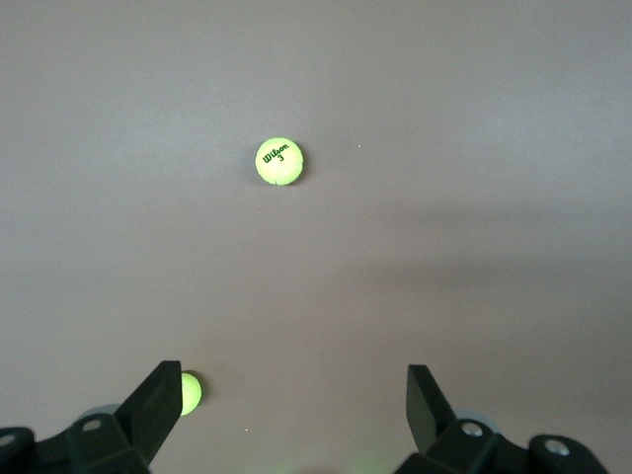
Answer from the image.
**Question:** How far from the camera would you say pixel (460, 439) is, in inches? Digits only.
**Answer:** 4.0

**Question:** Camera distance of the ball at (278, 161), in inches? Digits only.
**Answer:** 21.1

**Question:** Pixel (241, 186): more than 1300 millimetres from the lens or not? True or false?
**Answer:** False

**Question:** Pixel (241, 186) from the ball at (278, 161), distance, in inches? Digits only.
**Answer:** 3.9

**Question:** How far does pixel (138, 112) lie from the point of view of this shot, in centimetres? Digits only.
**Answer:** 59.0

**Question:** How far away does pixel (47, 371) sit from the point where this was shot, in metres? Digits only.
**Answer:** 0.678

